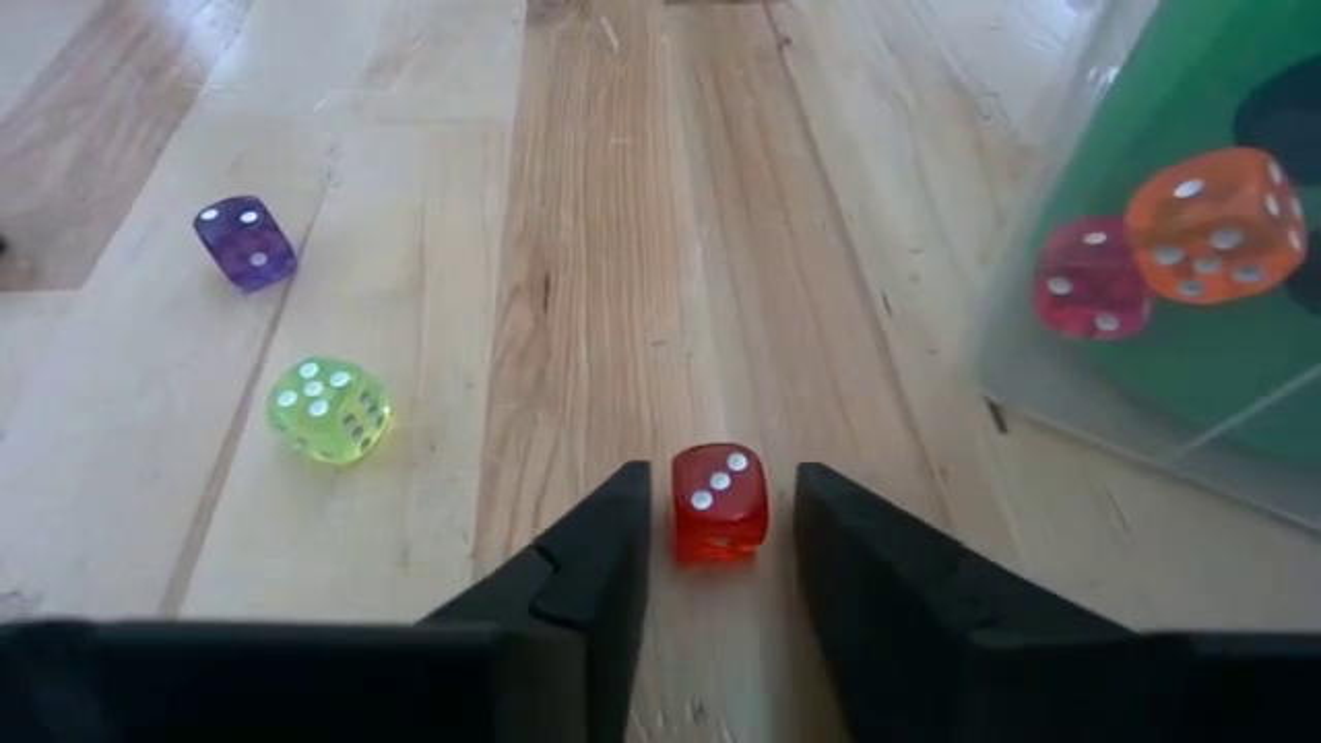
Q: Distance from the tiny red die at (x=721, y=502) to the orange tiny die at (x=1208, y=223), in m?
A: around 0.071 metres
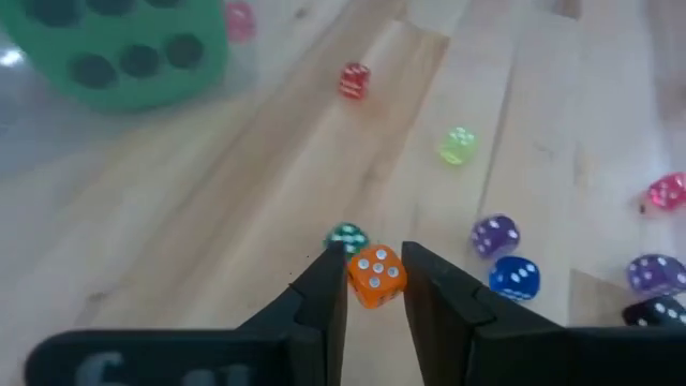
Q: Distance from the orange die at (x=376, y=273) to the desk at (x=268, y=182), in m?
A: around 0.081 metres
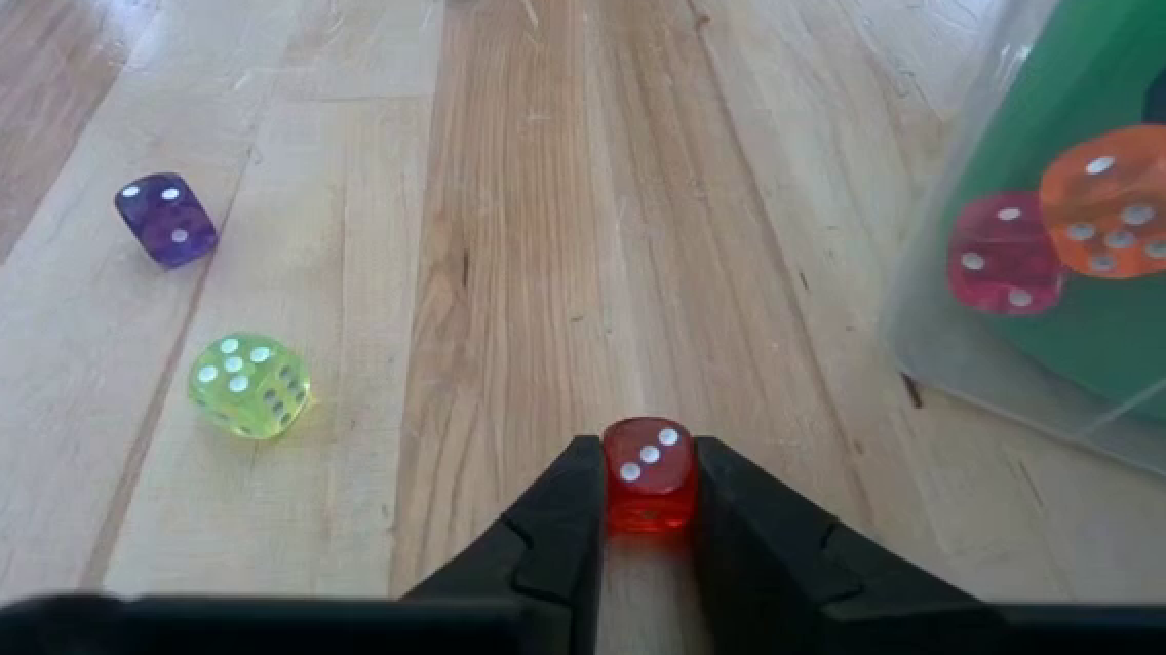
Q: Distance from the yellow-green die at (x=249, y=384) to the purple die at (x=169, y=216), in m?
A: around 0.051 metres
